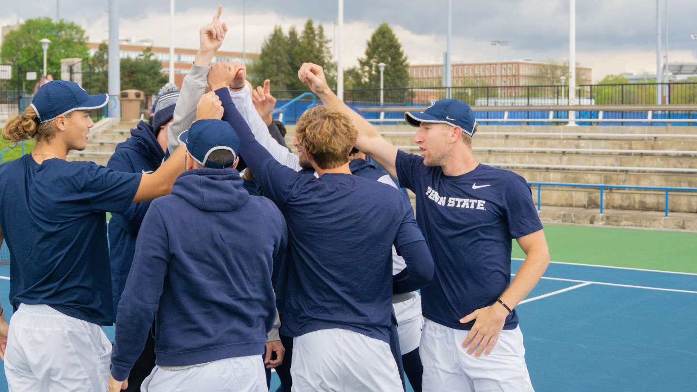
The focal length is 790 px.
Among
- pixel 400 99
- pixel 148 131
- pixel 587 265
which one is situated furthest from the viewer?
pixel 400 99

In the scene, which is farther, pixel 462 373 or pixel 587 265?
pixel 587 265

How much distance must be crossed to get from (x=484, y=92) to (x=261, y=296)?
109 feet

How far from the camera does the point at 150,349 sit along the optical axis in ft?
12.7

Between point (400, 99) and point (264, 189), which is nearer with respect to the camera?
point (264, 189)

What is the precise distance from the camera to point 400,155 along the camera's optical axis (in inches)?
171

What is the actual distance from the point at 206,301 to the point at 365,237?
81 centimetres

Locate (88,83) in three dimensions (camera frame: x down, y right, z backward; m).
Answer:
(-6.87, -15.83, -47.21)

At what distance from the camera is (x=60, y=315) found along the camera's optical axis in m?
3.33

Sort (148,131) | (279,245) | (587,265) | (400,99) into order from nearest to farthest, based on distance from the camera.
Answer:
(279,245) < (148,131) < (587,265) < (400,99)

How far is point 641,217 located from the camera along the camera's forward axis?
1732 centimetres

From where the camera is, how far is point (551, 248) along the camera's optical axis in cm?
1467

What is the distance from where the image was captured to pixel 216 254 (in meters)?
3.01

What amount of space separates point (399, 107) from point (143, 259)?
2832 cm

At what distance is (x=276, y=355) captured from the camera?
3.83 m

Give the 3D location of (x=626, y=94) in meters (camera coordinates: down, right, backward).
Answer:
(-4.55, 12.38, -35.73)

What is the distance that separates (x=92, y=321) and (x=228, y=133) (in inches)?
41.9

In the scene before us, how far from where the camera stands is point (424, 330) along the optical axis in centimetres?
400

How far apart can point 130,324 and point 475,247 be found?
172 cm

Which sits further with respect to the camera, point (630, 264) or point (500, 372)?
point (630, 264)

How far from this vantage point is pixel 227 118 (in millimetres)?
3631

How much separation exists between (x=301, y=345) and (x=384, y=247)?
1.90 feet

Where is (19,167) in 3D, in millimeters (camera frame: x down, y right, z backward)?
(-127, -1449, -3391)
